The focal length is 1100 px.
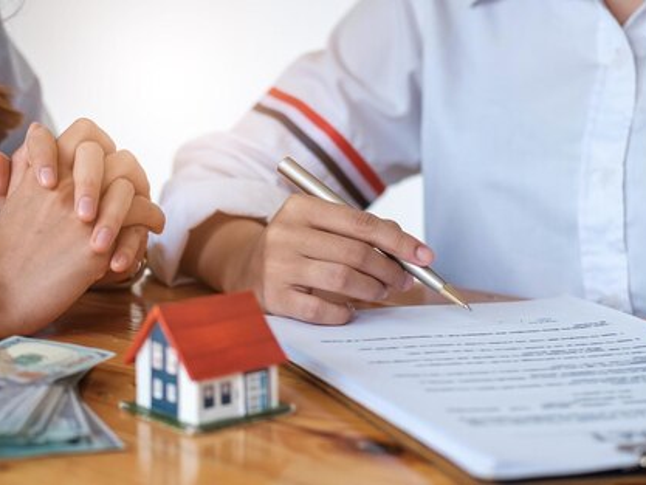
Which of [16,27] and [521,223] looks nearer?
[521,223]

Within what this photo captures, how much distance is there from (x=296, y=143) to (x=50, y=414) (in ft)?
2.41

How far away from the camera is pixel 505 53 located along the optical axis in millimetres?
1275

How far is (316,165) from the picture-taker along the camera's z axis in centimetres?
130

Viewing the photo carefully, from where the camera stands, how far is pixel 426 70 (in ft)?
4.33

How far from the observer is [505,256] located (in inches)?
50.4

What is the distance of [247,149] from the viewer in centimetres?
126

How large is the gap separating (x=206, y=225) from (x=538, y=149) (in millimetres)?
383

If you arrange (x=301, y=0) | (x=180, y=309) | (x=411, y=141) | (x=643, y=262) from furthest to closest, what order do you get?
(x=301, y=0) → (x=411, y=141) → (x=643, y=262) → (x=180, y=309)

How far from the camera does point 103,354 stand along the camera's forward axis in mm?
703

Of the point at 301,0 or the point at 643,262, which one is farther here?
the point at 301,0

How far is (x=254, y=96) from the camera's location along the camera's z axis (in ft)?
10.8

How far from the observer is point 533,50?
1.25 m

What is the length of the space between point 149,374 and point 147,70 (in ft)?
9.52

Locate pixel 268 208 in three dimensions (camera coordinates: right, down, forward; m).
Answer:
(-0.06, -0.04, 1.15)

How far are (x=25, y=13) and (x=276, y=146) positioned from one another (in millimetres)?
2417

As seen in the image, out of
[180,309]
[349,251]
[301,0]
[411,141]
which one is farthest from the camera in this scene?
[301,0]

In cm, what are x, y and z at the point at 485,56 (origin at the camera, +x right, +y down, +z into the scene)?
(19, -22, 129)

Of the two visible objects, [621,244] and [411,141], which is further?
[411,141]

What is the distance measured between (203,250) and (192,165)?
0.17 m

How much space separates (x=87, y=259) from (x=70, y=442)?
32 cm

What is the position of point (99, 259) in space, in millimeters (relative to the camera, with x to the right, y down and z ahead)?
(-175, 13, 860)

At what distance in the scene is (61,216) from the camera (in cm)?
87
